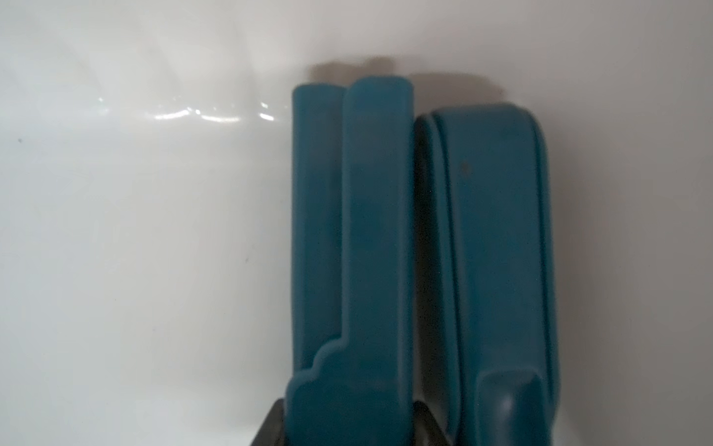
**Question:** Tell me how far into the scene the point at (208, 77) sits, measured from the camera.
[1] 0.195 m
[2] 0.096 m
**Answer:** 2

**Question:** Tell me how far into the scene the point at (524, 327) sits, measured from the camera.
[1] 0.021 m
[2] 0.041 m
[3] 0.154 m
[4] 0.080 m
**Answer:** 4

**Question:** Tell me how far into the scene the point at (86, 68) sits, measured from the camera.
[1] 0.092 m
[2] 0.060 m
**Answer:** 1

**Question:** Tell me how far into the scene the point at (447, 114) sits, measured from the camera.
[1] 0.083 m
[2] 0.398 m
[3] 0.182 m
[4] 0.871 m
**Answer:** 1

